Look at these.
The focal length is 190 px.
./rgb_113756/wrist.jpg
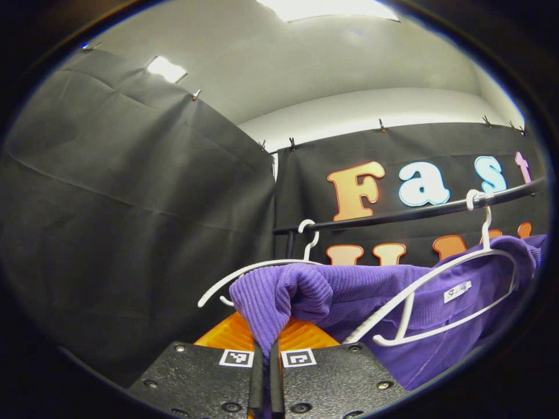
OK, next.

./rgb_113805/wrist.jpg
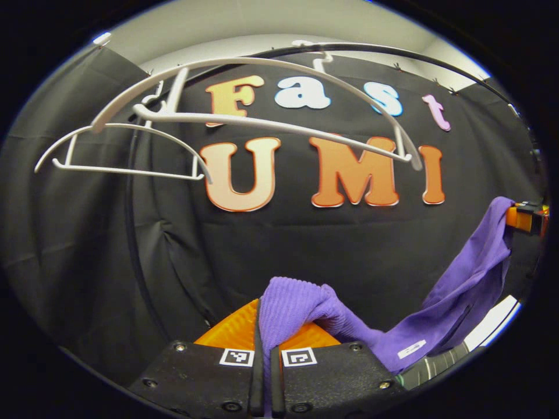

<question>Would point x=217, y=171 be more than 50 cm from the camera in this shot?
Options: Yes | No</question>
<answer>Yes</answer>
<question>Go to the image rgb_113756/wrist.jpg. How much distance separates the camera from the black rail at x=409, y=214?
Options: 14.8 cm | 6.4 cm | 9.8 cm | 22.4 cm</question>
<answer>22.4 cm</answer>
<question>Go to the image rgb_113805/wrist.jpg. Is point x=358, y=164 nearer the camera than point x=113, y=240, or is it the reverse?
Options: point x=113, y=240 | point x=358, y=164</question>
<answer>point x=113, y=240</answer>
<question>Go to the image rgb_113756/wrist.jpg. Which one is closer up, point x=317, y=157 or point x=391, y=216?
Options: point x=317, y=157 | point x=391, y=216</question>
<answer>point x=391, y=216</answer>
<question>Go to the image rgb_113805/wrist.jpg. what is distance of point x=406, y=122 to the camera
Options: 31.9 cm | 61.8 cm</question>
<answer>61.8 cm</answer>
